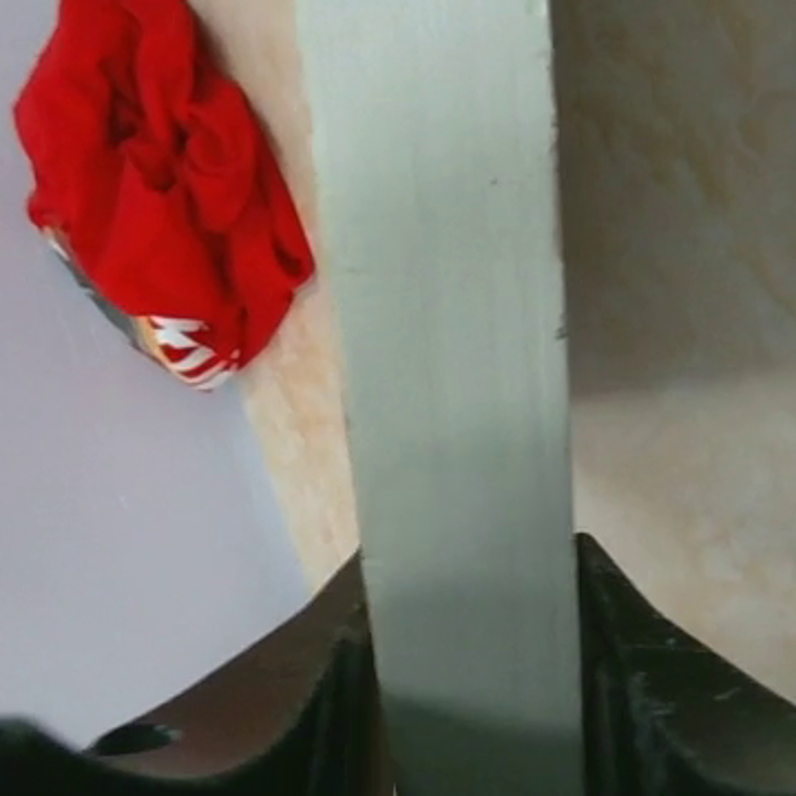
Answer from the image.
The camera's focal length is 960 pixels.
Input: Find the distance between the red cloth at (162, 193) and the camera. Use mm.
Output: 490
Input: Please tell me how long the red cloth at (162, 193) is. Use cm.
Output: 21.8
